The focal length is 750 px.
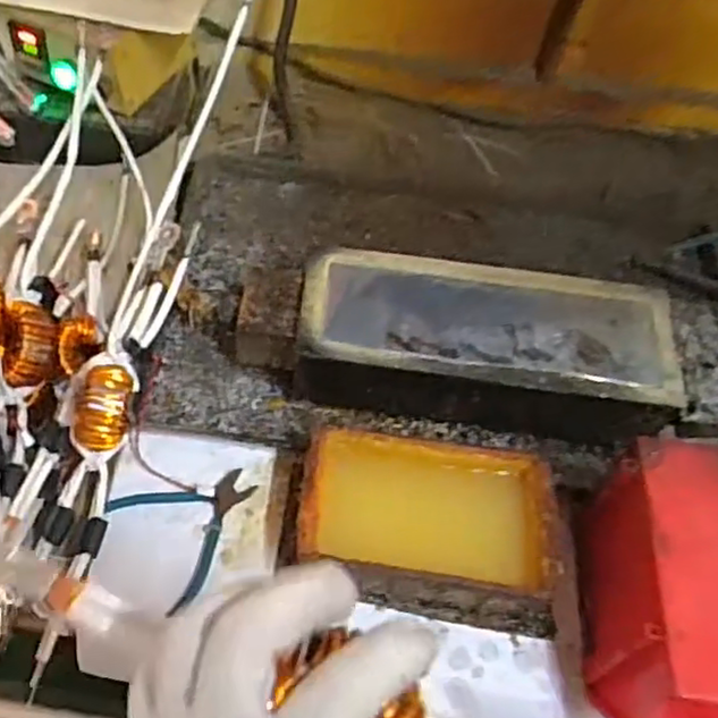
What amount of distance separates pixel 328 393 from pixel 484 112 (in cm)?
60.5

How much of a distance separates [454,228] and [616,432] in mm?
336

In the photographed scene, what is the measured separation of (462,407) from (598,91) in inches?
23.02

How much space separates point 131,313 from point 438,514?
33.8 cm

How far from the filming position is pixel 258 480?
2.235 ft

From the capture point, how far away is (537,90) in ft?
3.72

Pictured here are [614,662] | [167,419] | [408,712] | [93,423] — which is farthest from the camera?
[167,419]

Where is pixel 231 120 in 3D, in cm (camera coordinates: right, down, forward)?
(-17.5, -30.8, 104.0)

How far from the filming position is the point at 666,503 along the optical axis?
0.59 meters

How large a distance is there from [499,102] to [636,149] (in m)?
0.19

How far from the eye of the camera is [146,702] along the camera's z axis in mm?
240

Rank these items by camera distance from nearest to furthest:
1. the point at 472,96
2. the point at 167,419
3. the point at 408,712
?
the point at 408,712 → the point at 167,419 → the point at 472,96

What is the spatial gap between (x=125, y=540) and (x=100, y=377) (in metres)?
0.15

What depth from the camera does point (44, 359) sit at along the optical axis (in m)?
0.66

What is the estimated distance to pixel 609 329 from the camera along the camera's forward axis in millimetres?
749

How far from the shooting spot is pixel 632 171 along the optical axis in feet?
3.71

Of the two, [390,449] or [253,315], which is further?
[253,315]

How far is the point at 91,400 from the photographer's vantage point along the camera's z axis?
2.038 ft

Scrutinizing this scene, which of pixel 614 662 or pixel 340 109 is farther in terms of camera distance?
pixel 340 109

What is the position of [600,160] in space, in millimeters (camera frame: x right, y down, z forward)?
(321, -260, 1145)

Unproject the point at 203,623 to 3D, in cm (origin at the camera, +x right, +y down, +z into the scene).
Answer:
(-5.3, 9.0, 24.0)

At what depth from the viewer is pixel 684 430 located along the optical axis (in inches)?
28.29

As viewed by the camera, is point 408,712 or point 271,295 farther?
point 271,295
